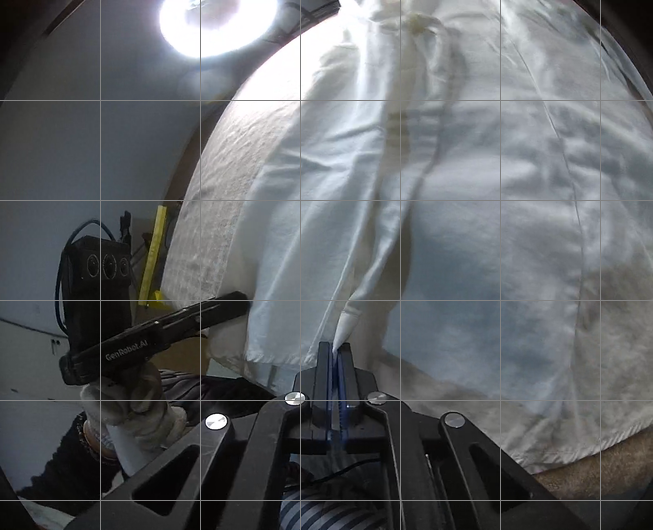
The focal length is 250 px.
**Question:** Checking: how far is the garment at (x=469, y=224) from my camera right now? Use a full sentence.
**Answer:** The z-distance from the camera to the garment at (x=469, y=224) is 104 millimeters.

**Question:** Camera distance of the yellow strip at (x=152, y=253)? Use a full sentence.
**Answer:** The yellow strip at (x=152, y=253) lies at roughly 650 millimeters from the camera.

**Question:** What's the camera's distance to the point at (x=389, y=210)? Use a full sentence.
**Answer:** The range from the camera to the point at (x=389, y=210) is 127 millimeters.

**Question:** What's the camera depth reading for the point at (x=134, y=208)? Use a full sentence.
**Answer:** Along the camera's viewing axis, the point at (x=134, y=208) is 1959 millimeters out.

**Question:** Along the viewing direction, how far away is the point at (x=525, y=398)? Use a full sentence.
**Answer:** Looking through the camera, the point at (x=525, y=398) is about 74 millimeters away.

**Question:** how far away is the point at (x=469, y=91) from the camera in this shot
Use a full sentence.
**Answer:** The range from the camera to the point at (x=469, y=91) is 111 millimeters.

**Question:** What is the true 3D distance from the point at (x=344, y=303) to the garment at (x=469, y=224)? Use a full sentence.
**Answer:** In the real scene, the point at (x=344, y=303) and the garment at (x=469, y=224) are separated by 76 millimeters, point to point.

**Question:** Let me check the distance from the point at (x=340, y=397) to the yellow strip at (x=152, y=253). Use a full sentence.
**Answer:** The distance from the point at (x=340, y=397) to the yellow strip at (x=152, y=253) is 803 millimeters.

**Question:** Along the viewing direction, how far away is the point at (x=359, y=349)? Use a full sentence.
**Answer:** Seen from the camera, the point at (x=359, y=349) lies at a depth of 137 millimeters.

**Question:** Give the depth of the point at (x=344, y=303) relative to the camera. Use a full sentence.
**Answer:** From where the picture was taken, the point at (x=344, y=303) is about 133 millimeters away.

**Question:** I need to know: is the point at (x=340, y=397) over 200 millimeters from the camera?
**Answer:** no

